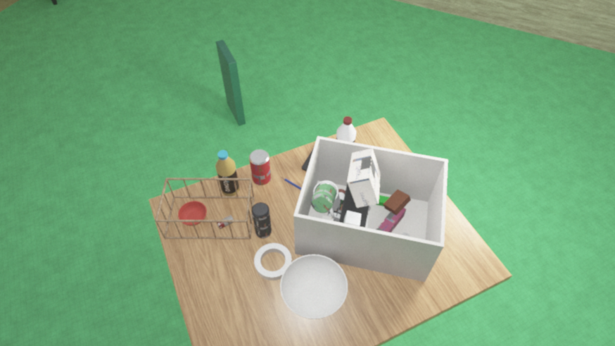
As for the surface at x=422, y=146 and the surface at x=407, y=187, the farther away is the surface at x=422, y=146.
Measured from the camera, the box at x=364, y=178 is 1.17 metres away.
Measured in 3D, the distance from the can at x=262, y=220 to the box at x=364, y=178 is 0.33 metres.
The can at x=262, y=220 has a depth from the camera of 1.28 metres.
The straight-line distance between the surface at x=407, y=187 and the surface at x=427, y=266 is 0.30 metres.
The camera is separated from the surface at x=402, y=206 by 1.37 metres.
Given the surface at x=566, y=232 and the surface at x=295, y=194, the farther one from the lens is the surface at x=566, y=232.
